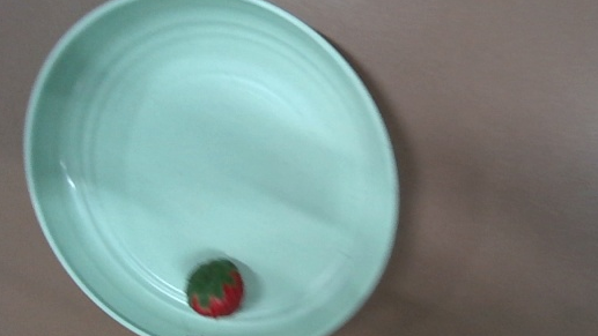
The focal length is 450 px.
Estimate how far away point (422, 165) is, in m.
0.24
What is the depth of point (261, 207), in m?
0.25
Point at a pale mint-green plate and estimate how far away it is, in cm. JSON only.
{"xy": [340, 112], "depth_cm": 22.4}
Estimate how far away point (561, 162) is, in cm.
23.0
